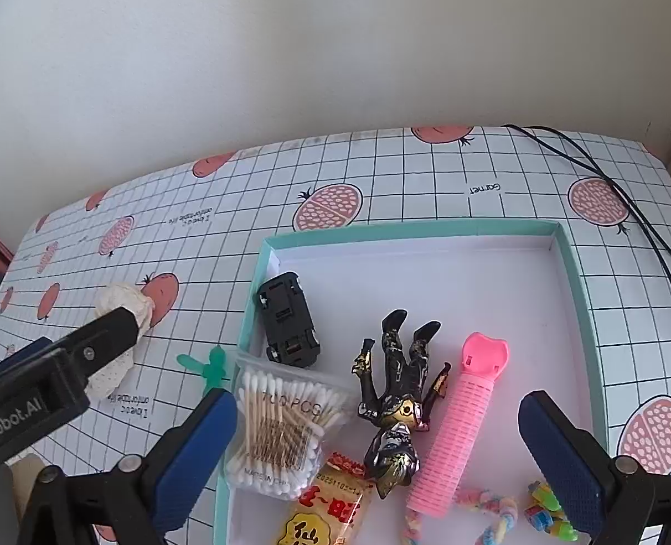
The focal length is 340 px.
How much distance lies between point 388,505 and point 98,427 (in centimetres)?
28.8

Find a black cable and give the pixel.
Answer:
[663, 257]

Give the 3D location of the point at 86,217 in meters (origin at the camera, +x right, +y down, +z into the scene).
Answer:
(-0.448, -0.103, 0.486)

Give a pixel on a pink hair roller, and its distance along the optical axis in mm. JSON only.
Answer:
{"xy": [458, 419], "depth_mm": 160}

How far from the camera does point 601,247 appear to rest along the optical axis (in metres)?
0.217

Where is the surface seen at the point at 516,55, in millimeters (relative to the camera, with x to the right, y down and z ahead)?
(195, -252, 289)

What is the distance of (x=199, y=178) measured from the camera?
1.348 feet

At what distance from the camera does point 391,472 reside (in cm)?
14.9

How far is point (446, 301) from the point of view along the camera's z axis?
229 millimetres

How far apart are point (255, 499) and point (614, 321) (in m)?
0.285

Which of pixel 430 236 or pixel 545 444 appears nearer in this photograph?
pixel 545 444

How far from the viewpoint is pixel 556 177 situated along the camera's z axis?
0.266 m

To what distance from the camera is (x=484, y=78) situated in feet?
1.071

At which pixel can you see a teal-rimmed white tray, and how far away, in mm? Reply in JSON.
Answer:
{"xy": [573, 267], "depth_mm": 188}

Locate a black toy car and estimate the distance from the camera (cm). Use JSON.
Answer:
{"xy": [289, 325], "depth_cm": 22.7}

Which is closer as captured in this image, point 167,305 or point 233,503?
point 233,503

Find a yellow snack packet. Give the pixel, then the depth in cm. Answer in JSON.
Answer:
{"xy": [319, 531], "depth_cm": 14.8}

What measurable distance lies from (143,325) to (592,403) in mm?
360

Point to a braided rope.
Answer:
(458, 538)

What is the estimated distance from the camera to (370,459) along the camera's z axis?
6.11 inches

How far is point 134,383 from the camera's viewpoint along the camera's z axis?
0.271 m

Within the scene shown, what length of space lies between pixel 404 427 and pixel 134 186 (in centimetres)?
51.9
